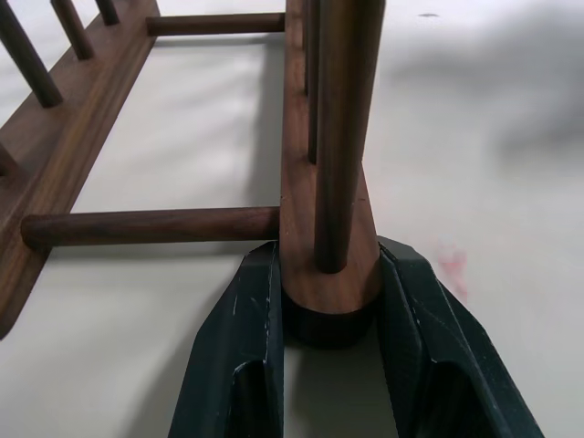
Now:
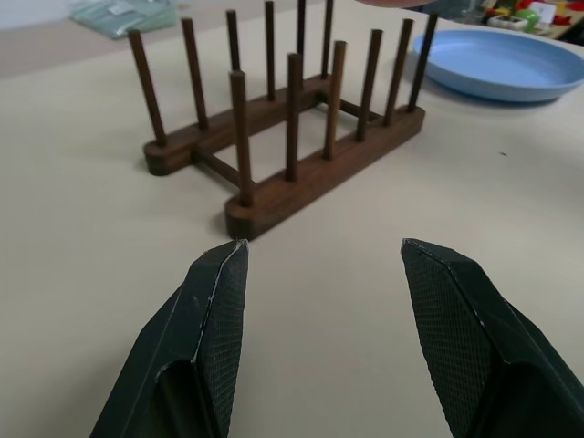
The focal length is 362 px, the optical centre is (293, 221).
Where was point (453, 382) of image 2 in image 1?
on the gripper
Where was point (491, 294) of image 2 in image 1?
on the gripper
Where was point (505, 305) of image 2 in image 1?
on the gripper
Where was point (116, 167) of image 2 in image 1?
out of view
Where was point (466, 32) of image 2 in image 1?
out of view
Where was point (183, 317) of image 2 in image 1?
on the gripper
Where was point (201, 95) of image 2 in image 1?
out of view
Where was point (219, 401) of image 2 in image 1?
on the gripper
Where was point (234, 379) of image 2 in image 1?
on the gripper
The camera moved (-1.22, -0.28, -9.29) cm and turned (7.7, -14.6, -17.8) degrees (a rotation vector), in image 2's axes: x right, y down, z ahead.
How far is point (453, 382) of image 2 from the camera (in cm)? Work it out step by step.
In image 1: it moves with the camera, so can't triangulate
Depth ≈ 7.3 cm
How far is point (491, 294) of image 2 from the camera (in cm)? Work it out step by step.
In image 1: it moves with the camera, so can't triangulate
Depth ≈ 7.0 cm
